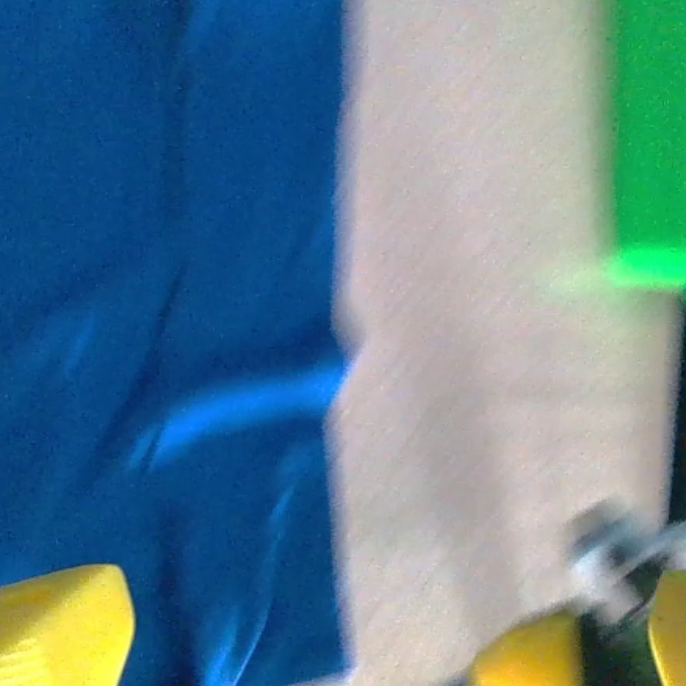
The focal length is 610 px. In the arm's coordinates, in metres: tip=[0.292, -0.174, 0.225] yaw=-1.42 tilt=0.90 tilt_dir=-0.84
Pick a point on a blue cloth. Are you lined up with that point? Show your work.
Blue cloth: pixel (110, 359)
Where the gripper would land if lowered vertically: (5, 448)
Gap right in the image: about 0.041 m
Gap up in the image: about 0.036 m
Image right, in the arm's axes = (cos(yaw), sin(yaw)) = (cos(-1.42), sin(-1.42)) = (0.150, -0.989)
Image up, in the arm's axes = (-sin(yaw), cos(yaw)) = (0.989, 0.150)
Move = gap right * image right + gap up * image up = 0.041 * (0.150, -0.989) + 0.036 * (0.989, 0.150) = (0.042, -0.035) m
Goal = tip + move = (0.292, -0.174) + (0.042, -0.035) = (0.334, -0.209) m
Length of the move = sqrt(0.042^2 + (-0.035)^2) = 0.055 m
Lined up (within 0.02 m)? 0.055 >= 0.02, so no
